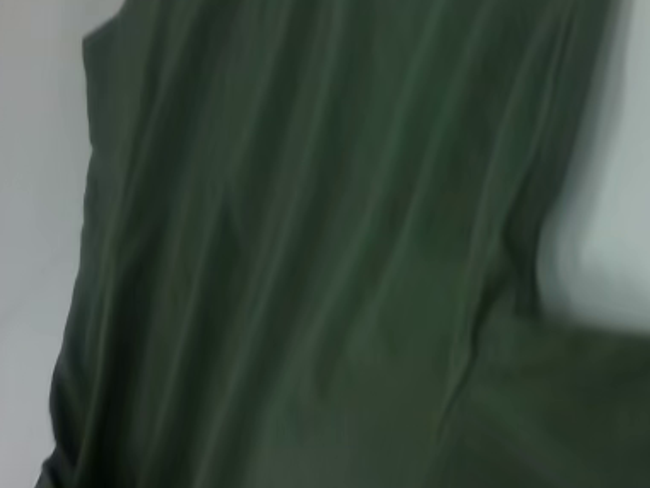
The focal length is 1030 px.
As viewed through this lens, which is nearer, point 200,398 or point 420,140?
point 420,140

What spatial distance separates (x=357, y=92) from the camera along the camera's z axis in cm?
44.9

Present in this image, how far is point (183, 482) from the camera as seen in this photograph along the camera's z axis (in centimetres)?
49.4

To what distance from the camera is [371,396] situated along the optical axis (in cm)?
37.8

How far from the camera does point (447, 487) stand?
0.326 m

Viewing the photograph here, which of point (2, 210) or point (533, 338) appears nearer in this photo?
point (533, 338)

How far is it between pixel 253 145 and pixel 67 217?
0.326 m

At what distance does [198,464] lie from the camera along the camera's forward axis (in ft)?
1.590

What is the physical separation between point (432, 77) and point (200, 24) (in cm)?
25.3

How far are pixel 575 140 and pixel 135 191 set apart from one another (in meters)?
0.354

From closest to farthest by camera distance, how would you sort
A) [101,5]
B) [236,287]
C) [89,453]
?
1. [236,287]
2. [89,453]
3. [101,5]

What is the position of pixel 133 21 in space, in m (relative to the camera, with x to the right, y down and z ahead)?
(-0.136, -0.159, 0.754)

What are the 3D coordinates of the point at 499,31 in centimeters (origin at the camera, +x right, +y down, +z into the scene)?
(6.2, -7.5, 36.7)

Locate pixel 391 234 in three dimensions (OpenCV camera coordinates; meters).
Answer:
(0.026, -0.004, 0.396)

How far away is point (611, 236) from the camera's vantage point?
0.993ft

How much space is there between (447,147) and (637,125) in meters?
0.085

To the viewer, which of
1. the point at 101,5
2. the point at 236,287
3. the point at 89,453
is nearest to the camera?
the point at 236,287

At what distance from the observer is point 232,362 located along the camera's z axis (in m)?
0.483

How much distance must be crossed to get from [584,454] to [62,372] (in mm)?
454

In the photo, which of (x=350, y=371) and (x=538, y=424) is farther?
(x=350, y=371)

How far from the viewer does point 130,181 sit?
0.658m

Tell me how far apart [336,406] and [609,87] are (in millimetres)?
159

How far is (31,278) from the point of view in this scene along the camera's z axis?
0.839 m
